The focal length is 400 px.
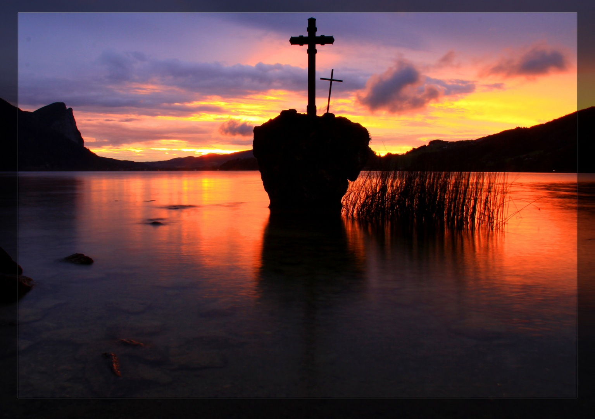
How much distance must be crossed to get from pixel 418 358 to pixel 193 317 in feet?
5.97

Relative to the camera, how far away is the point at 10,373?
2.45 m

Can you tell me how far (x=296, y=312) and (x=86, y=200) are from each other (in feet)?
48.6

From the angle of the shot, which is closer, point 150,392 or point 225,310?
point 150,392

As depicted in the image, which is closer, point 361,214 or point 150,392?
point 150,392

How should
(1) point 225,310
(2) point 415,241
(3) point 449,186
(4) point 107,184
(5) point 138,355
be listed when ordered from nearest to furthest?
(5) point 138,355
(1) point 225,310
(2) point 415,241
(3) point 449,186
(4) point 107,184

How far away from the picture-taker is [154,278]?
15.0ft

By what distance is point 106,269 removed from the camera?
4.98 m

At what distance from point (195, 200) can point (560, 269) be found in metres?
13.9

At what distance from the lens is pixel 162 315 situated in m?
3.39

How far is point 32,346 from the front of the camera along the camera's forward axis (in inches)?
110

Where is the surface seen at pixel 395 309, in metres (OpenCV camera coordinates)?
(0.89, 0.91, 3.61)

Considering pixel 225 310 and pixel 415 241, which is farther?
pixel 415 241

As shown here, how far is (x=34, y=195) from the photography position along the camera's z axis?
17.5 meters

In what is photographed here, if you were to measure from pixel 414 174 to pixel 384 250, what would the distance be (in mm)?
3614

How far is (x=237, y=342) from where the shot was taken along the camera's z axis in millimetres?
2838

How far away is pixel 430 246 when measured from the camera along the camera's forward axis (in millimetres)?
6777

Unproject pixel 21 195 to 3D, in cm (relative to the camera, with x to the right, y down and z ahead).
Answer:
(-1221, -63, 1752)

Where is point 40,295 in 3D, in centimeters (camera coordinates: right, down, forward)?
(-254, 86, 393)

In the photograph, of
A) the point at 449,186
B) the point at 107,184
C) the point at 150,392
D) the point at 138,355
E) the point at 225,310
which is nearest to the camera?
the point at 150,392

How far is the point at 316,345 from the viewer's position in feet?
9.25

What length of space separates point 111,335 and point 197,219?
7396 millimetres

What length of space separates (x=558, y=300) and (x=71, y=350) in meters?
4.30
